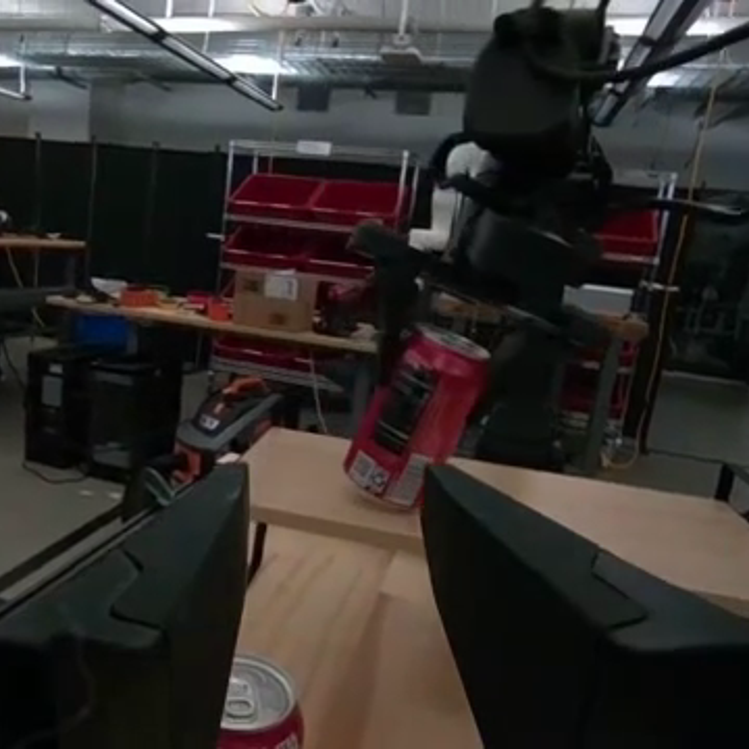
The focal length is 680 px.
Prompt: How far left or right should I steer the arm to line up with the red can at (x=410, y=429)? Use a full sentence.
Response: Measured left/right from the fingertips, the red can at (x=410, y=429) sits 7.8 centimeters right.

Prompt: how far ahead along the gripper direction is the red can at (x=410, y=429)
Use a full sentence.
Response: Looking down the gripper's axis, the fingertips are behind the red can at (x=410, y=429) by 32.2 centimeters.

